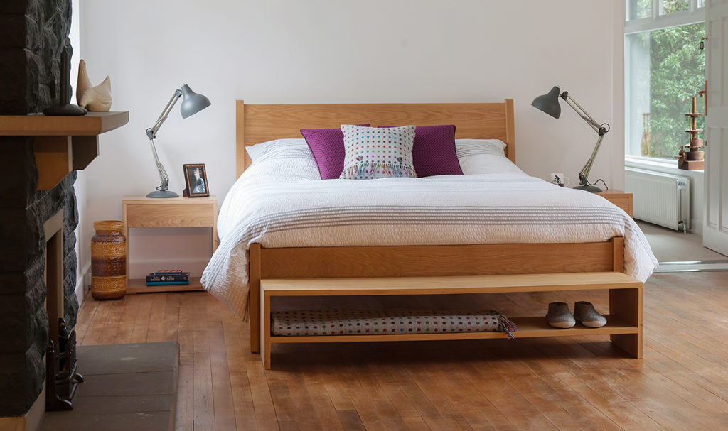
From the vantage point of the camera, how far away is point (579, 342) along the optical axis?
10.6 ft

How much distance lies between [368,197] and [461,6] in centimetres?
221

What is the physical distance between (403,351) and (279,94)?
2.17m

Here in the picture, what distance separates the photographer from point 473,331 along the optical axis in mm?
2941

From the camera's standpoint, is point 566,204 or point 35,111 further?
point 566,204

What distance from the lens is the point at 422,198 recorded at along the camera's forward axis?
3.14 m

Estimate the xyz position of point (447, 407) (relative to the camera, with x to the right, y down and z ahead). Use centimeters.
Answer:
(27, 62, 245)

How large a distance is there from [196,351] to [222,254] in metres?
0.42

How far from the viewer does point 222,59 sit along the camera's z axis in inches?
182

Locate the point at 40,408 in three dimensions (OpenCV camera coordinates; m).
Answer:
(-0.88, 0.53, 2.08)

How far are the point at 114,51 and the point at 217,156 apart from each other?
0.85 metres

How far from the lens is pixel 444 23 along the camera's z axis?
15.9 ft

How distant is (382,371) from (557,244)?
2.99 ft

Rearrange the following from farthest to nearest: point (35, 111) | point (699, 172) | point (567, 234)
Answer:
1. point (699, 172)
2. point (567, 234)
3. point (35, 111)

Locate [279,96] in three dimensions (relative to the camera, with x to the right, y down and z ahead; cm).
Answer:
(-52, -73, 472)

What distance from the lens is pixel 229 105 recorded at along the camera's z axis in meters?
4.66

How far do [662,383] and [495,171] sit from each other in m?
1.81

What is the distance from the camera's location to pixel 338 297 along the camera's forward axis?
4133 millimetres

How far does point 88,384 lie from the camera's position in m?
2.39

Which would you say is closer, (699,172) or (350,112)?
(350,112)

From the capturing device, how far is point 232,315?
3.71m

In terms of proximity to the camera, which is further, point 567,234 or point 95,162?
point 95,162

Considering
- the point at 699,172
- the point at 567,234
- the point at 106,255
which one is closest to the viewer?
the point at 567,234
